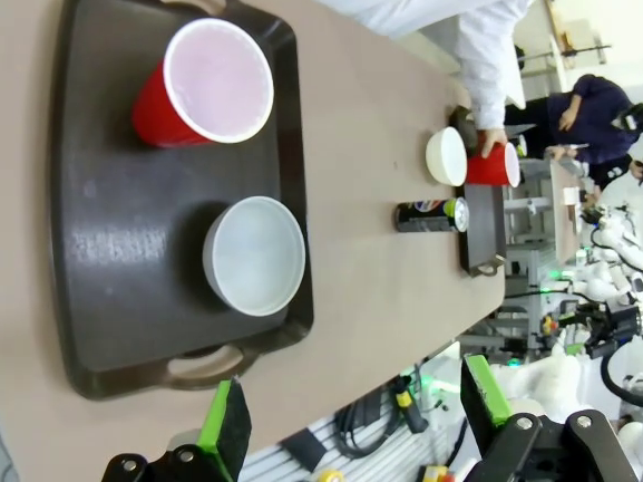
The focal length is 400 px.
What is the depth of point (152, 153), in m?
0.361
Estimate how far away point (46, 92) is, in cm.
27.5
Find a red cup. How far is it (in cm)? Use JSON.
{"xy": [497, 170], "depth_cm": 84.6}
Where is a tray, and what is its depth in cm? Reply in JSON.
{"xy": [136, 208], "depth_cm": 34.8}
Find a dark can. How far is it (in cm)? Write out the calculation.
Location: (438, 214)
Endpoints: (431, 200), (431, 231)
Apparent size = 231 - 200 = 31 px
Physical size ~ 5.0 cm
Distance from the camera = focal length * physical size / apparent size = 400 * 5.0 / 31 = 64.5 cm
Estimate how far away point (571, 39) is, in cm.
388.8
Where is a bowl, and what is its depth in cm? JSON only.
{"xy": [254, 247], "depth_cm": 42.7}
